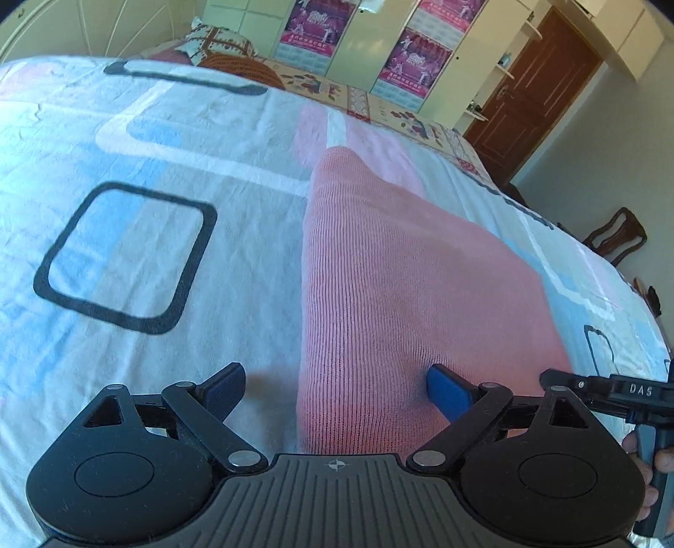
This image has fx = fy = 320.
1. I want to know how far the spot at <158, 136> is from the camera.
23.1 cm
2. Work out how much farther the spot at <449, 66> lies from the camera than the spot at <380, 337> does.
165.0 cm
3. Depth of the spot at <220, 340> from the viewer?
16.3 cm
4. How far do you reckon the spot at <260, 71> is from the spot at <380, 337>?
125.1 cm
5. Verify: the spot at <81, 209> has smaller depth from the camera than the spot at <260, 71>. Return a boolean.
True
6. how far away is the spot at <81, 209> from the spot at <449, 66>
251.5 cm
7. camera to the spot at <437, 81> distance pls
191.3 cm
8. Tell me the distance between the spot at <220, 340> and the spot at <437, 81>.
251.9 cm
